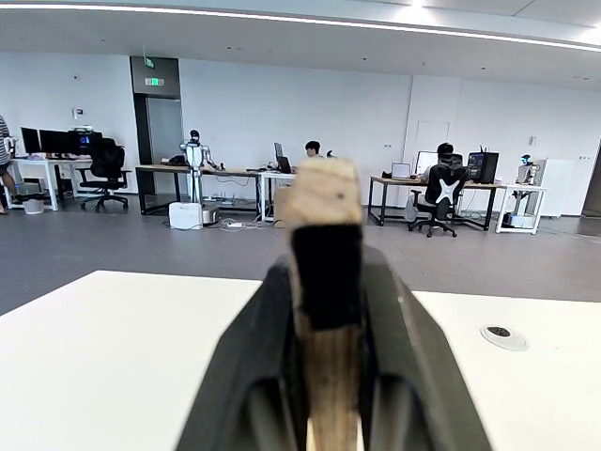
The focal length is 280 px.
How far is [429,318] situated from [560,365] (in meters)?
0.477

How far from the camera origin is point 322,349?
0.217 ft

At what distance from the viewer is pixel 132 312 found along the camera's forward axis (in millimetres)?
447

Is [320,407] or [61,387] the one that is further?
[61,387]

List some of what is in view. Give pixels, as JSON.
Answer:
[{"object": "short wooden crossbar", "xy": [323, 310]}]

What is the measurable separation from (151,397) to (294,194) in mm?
337

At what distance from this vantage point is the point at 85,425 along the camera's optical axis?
260mm

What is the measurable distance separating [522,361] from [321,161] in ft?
1.546

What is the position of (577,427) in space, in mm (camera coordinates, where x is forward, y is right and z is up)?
(292, 276, -198)

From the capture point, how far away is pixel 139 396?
297mm

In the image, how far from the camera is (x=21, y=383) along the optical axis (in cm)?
29.8

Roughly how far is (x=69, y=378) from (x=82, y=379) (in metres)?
0.014

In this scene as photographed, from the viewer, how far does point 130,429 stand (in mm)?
260

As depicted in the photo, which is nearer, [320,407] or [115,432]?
[320,407]

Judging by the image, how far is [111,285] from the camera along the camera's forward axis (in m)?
0.528

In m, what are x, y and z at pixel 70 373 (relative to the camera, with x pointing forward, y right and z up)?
(0.320, -0.279, -0.151)

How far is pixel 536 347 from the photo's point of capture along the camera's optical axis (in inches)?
16.77

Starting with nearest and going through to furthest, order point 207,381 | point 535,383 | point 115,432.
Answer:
point 207,381, point 115,432, point 535,383
